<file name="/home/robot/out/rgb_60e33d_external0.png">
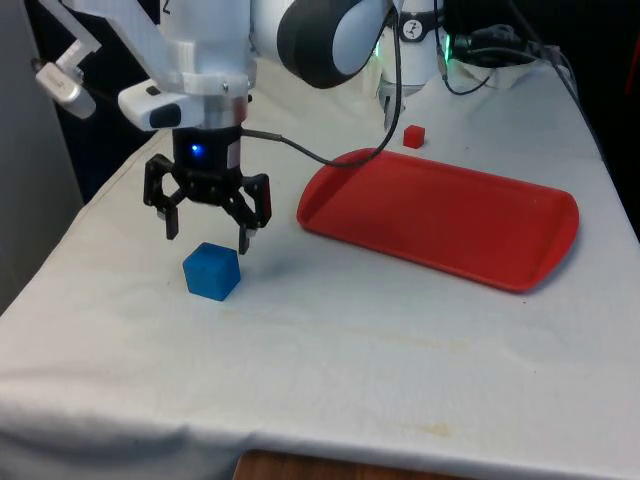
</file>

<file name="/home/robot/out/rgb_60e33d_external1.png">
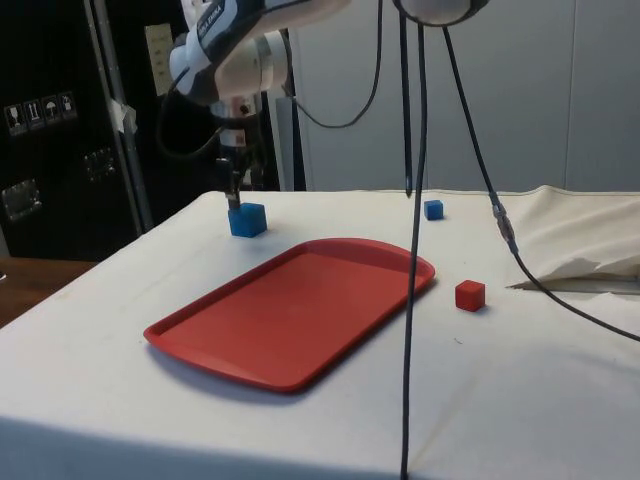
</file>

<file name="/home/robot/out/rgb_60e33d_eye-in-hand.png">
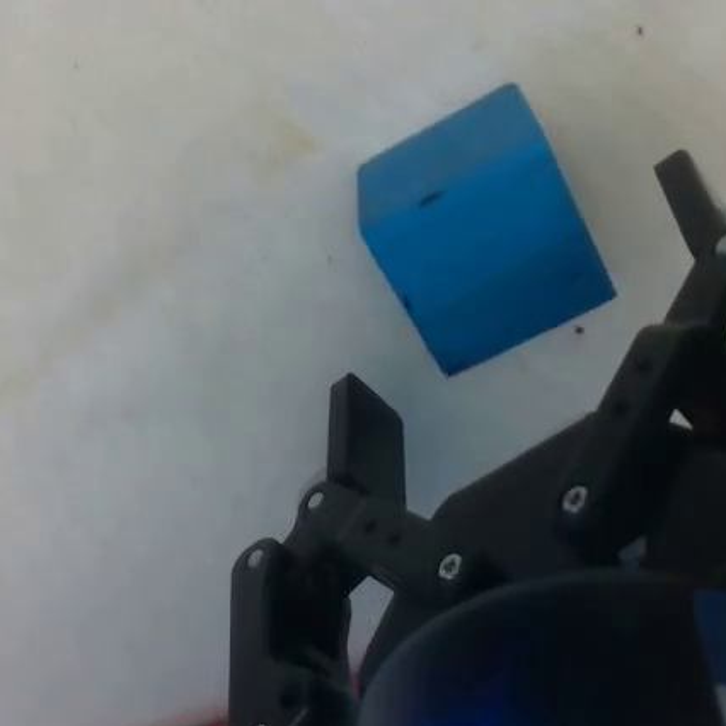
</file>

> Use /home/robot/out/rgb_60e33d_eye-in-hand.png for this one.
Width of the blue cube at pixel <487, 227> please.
Roughly 47 millimeters.
